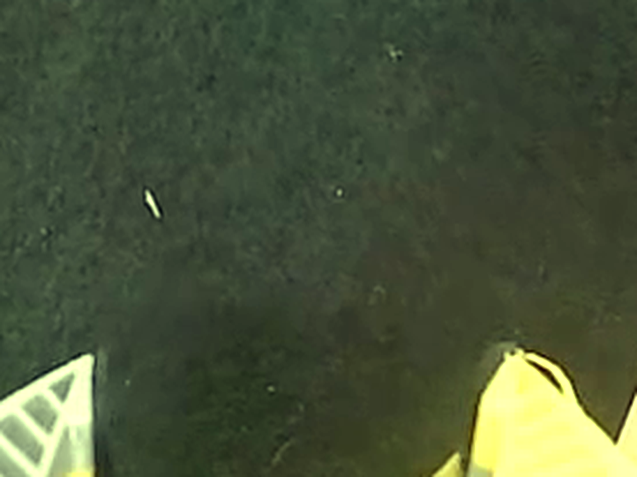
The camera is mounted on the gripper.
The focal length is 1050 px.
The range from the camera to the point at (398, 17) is 6.3 inches.
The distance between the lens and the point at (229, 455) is 6.0 inches.
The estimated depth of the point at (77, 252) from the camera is 5.7 inches.
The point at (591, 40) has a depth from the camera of 6.6 inches.
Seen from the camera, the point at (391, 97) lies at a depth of 6.2 inches.
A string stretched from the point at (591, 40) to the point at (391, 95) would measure 1.3 inches.
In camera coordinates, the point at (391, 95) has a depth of 6.2 inches.
